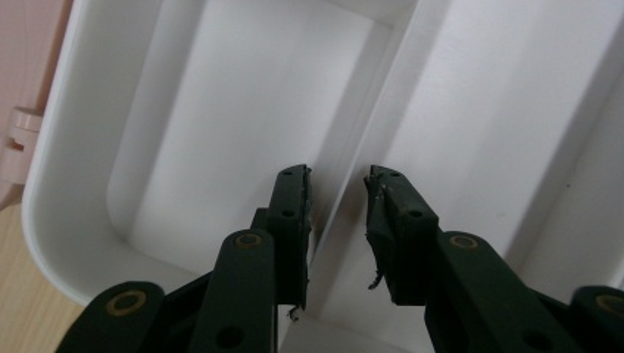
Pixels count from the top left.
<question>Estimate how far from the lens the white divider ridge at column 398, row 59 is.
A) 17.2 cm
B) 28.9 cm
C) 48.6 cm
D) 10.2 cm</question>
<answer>D</answer>
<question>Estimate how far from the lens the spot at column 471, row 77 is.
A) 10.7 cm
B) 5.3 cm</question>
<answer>A</answer>
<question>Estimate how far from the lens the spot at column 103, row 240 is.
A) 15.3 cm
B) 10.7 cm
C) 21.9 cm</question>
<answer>B</answer>
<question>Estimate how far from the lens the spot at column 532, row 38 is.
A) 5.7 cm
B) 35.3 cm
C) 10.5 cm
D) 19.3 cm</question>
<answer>C</answer>
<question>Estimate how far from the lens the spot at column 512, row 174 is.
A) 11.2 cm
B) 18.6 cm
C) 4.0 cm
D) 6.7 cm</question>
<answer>A</answer>
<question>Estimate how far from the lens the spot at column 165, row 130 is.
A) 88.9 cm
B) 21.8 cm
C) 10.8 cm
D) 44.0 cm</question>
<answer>C</answer>
